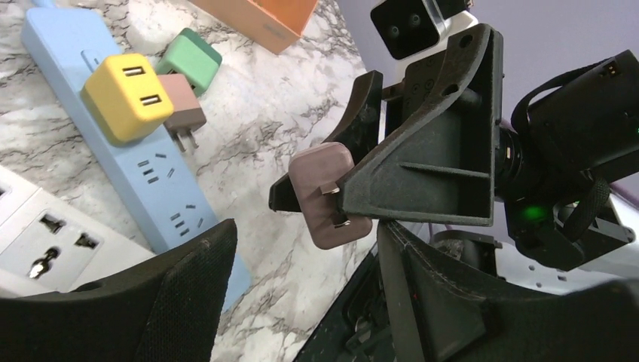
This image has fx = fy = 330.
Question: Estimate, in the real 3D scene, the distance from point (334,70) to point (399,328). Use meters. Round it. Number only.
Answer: 0.47

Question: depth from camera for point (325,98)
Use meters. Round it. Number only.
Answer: 0.47

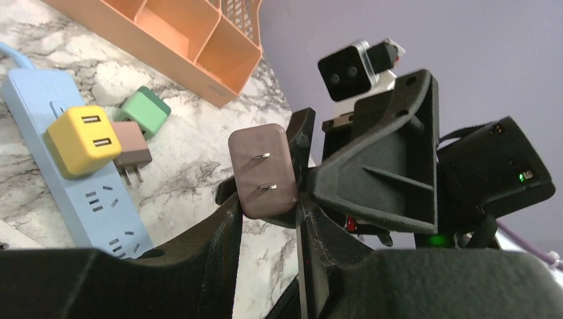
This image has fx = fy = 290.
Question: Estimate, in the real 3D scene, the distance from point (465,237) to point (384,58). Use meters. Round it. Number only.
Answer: 0.17

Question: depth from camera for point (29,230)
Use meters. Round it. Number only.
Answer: 0.21

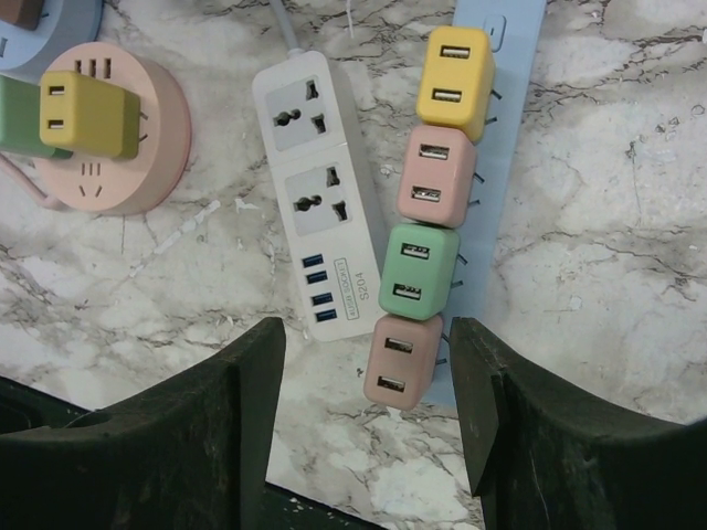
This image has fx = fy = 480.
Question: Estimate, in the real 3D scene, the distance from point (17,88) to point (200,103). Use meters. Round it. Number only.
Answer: 0.10

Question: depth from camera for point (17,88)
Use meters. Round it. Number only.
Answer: 0.29

